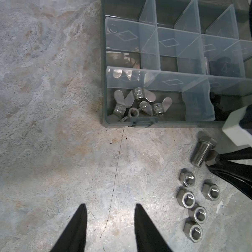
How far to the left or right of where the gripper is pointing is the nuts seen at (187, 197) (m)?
0.127 metres to the right to line up with the nuts seen at (187, 197).
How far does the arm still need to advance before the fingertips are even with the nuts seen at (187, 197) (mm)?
About 96 millimetres, forward only.
